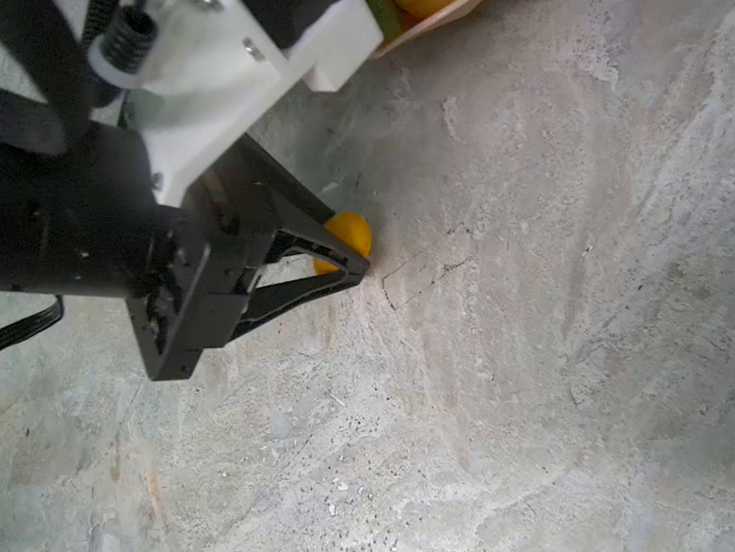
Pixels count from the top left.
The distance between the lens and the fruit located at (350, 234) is 0.26 metres.
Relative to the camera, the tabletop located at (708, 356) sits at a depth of 0.18 metres.
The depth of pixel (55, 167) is 0.17 metres.
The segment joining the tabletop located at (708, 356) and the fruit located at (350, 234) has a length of 0.17 metres.
